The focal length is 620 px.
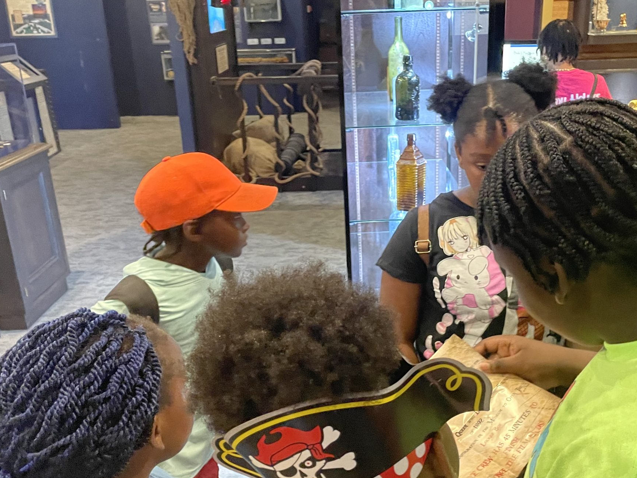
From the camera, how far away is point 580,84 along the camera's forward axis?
3431mm

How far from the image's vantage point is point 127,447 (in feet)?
3.09

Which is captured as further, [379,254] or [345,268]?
[345,268]

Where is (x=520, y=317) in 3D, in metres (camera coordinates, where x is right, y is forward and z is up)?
(0.55, 1.67, -0.21)

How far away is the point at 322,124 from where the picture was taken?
9156mm

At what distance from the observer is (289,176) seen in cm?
643

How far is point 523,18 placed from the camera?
456 centimetres

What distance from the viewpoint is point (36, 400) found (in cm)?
89

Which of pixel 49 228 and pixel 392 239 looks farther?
pixel 49 228

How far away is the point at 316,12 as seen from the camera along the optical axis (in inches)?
400

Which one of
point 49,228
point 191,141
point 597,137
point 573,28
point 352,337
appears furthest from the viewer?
point 191,141

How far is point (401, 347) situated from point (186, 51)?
180 inches

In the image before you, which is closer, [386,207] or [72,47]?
[386,207]

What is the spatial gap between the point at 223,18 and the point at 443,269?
5.51 meters

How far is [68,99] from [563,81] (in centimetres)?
915

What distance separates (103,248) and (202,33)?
2.14 m

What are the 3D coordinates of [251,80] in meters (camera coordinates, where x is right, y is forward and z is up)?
(-0.61, 5.88, 1.44)

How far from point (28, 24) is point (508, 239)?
1126cm

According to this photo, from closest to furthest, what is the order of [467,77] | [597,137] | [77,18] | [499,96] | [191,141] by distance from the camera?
1. [597,137]
2. [499,96]
3. [467,77]
4. [191,141]
5. [77,18]

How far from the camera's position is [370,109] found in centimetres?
299

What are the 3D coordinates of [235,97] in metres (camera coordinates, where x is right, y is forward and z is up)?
(-0.84, 6.53, 1.43)

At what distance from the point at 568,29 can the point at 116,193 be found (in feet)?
16.3

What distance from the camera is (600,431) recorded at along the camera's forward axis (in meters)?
0.60
